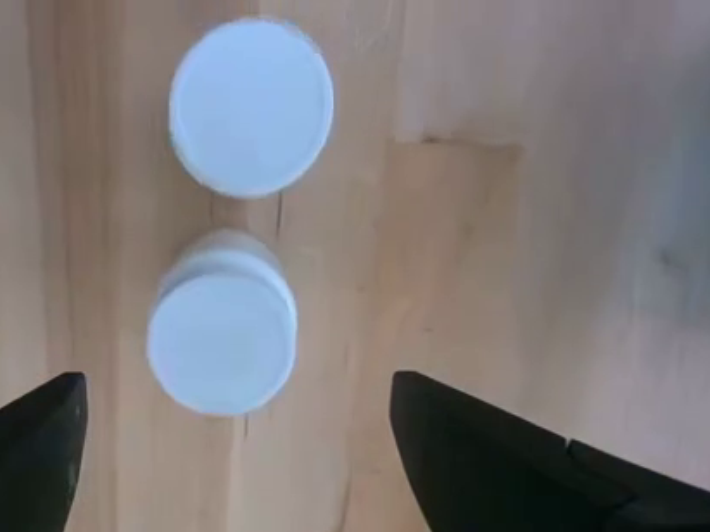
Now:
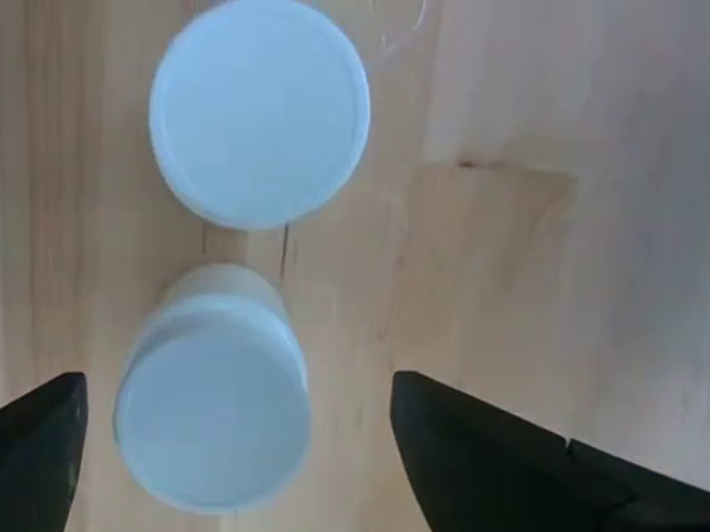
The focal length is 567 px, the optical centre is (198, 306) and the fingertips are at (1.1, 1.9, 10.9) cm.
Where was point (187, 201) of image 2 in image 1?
[197, 176]
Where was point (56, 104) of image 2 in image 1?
[83, 95]
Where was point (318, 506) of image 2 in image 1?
[312, 436]
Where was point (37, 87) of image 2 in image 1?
[67, 81]
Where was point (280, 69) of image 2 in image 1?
[267, 75]
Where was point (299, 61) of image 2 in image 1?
[281, 68]
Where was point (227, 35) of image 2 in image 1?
[228, 50]
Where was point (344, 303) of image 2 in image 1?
[329, 260]
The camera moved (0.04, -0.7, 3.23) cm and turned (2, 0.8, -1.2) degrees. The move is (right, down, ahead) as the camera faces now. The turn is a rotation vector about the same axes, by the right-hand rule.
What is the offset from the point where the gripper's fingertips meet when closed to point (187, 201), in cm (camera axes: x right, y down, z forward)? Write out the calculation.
In image 1: (197, 176)
Lens distortion: small
Without the rotation = (197, 176) rotated by (-2, -0.8, 1.2) degrees = (192, 197)
Shift in x = 192 − 187 = 5 px, too small to triangulate
Depth by eye ≈ 9.9 cm
Right of the camera = (x − centre x) × depth / focal length = (187 − 198) × 9.9 / 567 = -0.2 cm
Down from the camera = (y − centre y) × depth / focal length = (201 − 306) × 9.9 / 567 = -1.8 cm
From the fingertips = (right, down, depth) − fingertips = (-0.2, -1.8, 9.9) − (1.1, 1.9, 10.9) = (-1.3, -3.7, -1.0) cm
Between the fingers? no
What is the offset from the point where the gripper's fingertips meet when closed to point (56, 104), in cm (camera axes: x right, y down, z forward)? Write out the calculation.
In image 1: (83, 95)
Lens distortion: small
Without the rotation = (83, 95) rotated by (-2, -0.8, 1.2) degrees = (80, 114)
Shift in x = 80 − 56 = 24 px
Pixels from centre = 80 − 198 = -118 px
Depth = (focal length × move right − pixels from centre × move ahead) / shift = (567 × 0.04 − (-118) × 3.23) / 24 = (22.68 − (-381.14)) / 24 = 403.82 / 24 = 16.8 cm
Right of the camera = (x − centre x) × depth / focal length = (56 − 198) × 16.8 / 567 = -4.2 cm
Down from the camera = (y − centre y) × depth / focal length = (104 − 306) × 16.8 / 567 = -6.0 cm
From the fingertips = (right, down, depth) − fingertips = (-4.2, -6.0, 16.8) − (1.1, 1.9, 10.9) = (-5.3, -7.9, 5.9) cm
Between the fingers? no
